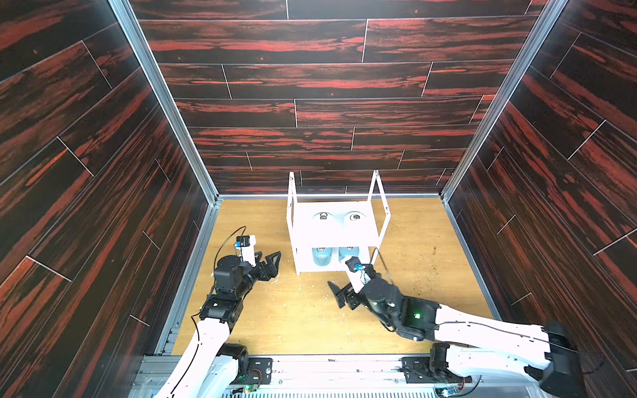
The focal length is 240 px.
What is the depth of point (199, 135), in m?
0.996
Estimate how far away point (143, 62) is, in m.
0.764
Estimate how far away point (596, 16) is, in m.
0.587
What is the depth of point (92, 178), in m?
0.598
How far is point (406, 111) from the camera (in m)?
0.906
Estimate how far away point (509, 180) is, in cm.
84.6
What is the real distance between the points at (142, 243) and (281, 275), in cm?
47.4
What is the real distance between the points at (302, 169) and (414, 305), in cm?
78.2
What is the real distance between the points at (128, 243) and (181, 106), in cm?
52.7
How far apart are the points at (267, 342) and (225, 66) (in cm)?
92.0
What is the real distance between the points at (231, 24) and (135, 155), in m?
0.482
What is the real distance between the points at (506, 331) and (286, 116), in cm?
88.4
